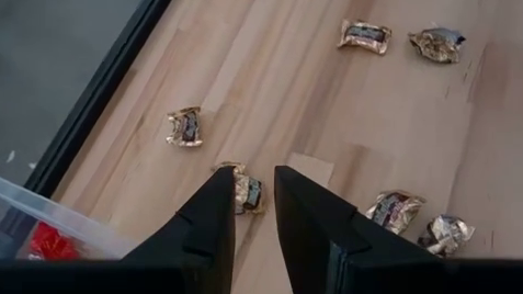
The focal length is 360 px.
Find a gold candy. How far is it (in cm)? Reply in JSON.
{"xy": [364, 35], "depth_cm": 36.6}
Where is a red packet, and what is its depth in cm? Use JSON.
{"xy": [53, 246], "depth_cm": 36.0}
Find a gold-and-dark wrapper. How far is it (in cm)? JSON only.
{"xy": [447, 233], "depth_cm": 25.6}
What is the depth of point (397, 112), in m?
0.329
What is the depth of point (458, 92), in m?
0.317
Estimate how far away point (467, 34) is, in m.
0.340
